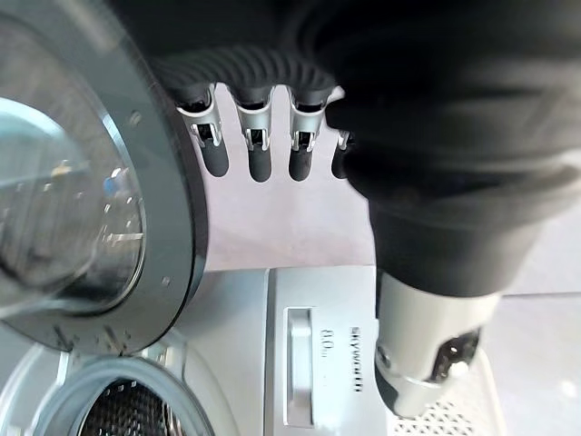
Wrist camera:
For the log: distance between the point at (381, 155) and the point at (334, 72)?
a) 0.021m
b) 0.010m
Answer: a
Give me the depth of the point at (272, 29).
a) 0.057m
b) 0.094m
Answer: a
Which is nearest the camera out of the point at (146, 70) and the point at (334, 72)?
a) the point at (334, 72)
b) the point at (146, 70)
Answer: a
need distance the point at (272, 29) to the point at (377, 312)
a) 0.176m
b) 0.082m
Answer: b
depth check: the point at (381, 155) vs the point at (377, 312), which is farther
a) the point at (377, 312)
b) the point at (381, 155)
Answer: a
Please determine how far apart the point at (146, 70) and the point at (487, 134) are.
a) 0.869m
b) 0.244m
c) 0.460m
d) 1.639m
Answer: b
